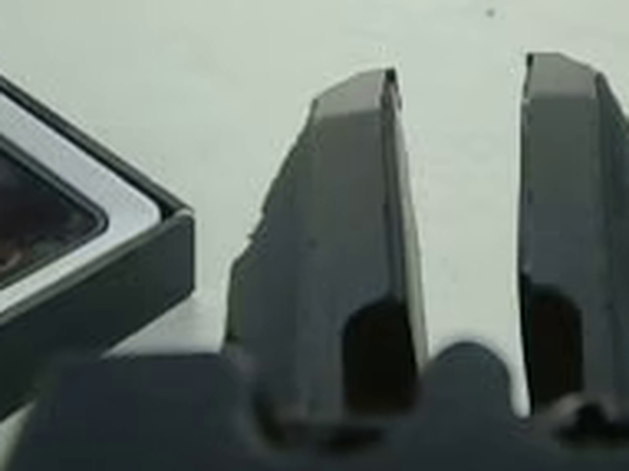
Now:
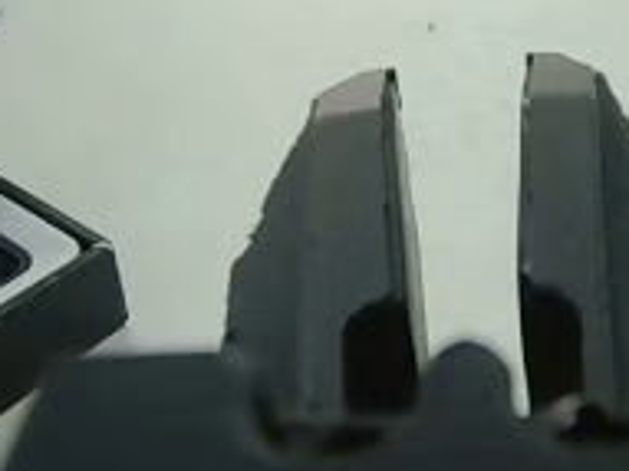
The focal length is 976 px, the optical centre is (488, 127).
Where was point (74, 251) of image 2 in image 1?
[154, 216]
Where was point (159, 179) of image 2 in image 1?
[219, 144]
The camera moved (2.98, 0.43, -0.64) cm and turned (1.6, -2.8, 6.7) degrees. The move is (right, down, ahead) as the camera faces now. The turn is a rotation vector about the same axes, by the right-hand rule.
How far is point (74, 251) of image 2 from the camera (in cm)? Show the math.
Match in image 1: (154, 216)
Lens distortion: small
Without the rotation = (154, 216) rotated by (-1.6, 2.8, -6.7) degrees = (219, 277)
Shift in x = 219 - 74 = 145 px
Pixels from centre = 219 - 488 = -269 px
Depth = (focal length * move right - pixels from centre * move ahead) / shift = (976 * 2.98 - (-269) * (-0.64)) / 145 = (2908.48 - 172.16) / 145 = 2736.32 / 145 = 18.9 cm
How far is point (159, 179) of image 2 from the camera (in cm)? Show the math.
Match in image 1: (219, 144)
Lens distortion: small
Without the rotation = (219, 144) rotated by (-1.6, 2.8, -6.7) degrees = (275, 199)
Shift in x = 275 - 159 = 116 px
Pixels from centre = 275 - 488 = -213 px
Depth = (focal length * move right - pixels from centre * move ahead) / shift = (976 * 2.98 - (-213) * (-0.64)) / 116 = (2908.48 - 136.32) / 116 = 2772.16 / 116 = 23.9 cm
